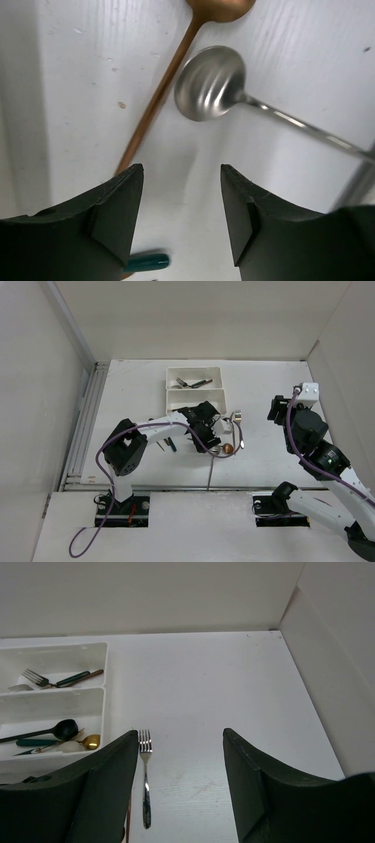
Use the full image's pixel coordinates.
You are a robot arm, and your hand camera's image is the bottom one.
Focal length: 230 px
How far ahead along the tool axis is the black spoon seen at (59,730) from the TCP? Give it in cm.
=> around 18.7 cm
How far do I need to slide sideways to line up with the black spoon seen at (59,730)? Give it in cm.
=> left 26.5 cm
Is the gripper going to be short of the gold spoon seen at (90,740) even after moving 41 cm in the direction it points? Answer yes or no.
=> no
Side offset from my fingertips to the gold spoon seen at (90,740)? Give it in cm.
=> left 19.7 cm
